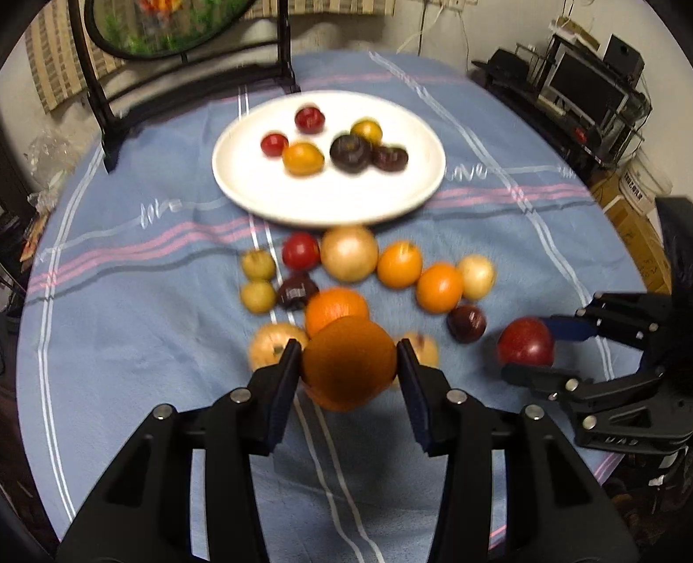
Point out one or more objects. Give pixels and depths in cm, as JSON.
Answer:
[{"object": "red plum", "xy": [526, 347], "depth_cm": 13.3}, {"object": "table", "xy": [128, 349], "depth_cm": 17.4}]

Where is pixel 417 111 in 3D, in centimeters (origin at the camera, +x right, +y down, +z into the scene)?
(11.2, -26.6, 35.3)

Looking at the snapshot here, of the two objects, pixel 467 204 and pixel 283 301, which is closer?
pixel 283 301

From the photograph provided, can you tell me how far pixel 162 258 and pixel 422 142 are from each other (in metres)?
0.317

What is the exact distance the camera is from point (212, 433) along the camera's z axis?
0.058m

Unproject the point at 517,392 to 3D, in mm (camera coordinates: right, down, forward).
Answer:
(143, 94, 179)

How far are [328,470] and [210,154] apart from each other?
14.24 inches

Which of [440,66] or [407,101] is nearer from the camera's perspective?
[407,101]

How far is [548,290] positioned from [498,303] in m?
0.076

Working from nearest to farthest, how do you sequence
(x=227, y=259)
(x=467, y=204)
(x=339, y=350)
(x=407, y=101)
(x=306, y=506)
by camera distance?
(x=339, y=350) < (x=306, y=506) < (x=227, y=259) < (x=467, y=204) < (x=407, y=101)

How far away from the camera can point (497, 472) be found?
0.144 meters

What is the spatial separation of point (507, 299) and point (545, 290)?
5.7 centimetres

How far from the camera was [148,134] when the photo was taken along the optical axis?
0.323 metres

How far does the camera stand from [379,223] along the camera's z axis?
0.251m

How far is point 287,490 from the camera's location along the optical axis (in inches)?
5.49

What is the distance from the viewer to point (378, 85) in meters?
0.390

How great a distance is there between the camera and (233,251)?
22.6cm

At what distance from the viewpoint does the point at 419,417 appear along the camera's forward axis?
0.254 ft
